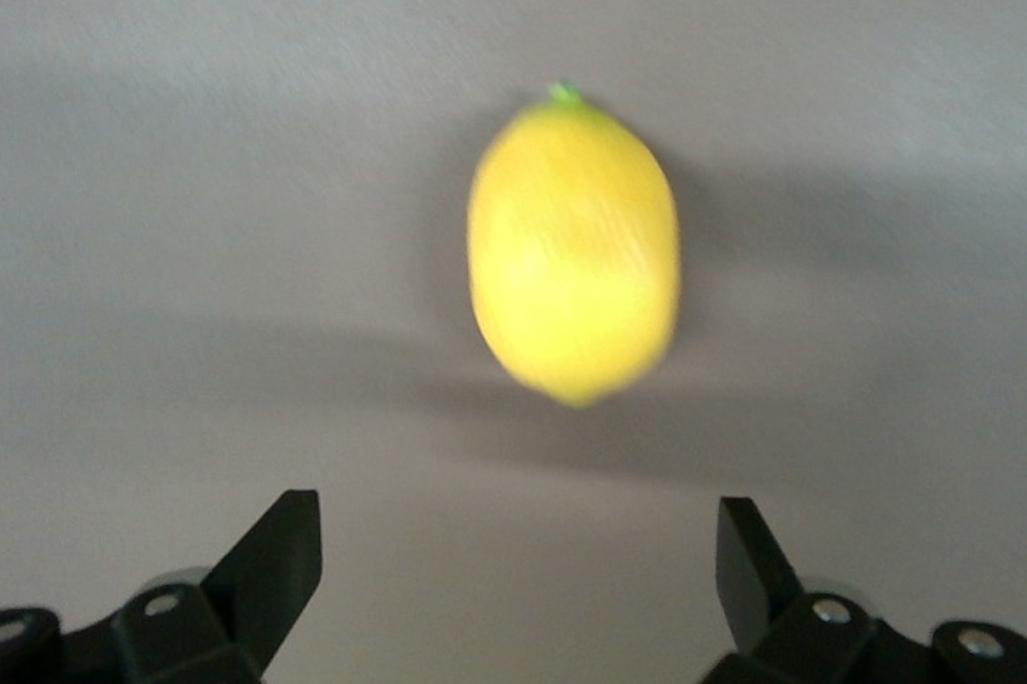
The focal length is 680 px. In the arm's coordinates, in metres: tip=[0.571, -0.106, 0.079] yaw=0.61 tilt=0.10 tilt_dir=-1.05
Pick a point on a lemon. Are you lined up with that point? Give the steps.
Lemon: pixel (573, 253)
Where the gripper would land: (536, 401)
Gap right in the image ~ 0.015 m
Gap up in the image ~ 0.065 m
Image right, in the arm's axes = (cos(yaw), sin(yaw)) = (cos(0.61), sin(0.61)) = (0.820, 0.573)
Image up, in the arm's axes = (-sin(yaw), cos(yaw)) = (-0.573, 0.820)
Move = gap right * image right + gap up * image up = 0.015 * (0.820, 0.573) + 0.065 * (-0.573, 0.820) = (-0.025, 0.062) m
New position = tip + move = (0.571, -0.106) + (-0.025, 0.062) = (0.546, -0.044) m
Length of the move = sqrt((-0.025)**2 + 0.062**2) = 0.067 m
Lined up (within 0.02 m)? 0.067 >= 0.02, so no
